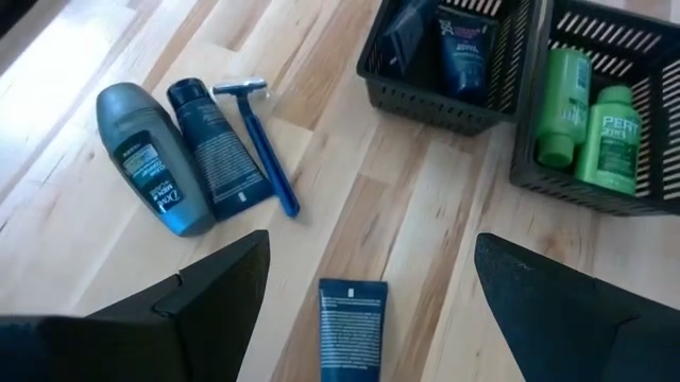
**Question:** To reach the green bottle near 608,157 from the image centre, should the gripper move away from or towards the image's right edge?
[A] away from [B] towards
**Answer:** [B]

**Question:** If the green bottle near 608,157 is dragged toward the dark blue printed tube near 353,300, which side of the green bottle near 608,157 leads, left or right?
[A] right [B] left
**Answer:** [B]

